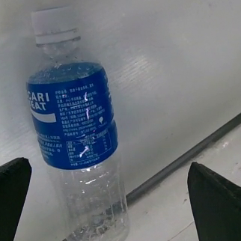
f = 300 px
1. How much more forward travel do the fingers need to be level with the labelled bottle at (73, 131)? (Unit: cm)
5.2 cm
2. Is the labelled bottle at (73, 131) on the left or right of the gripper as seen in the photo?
Left
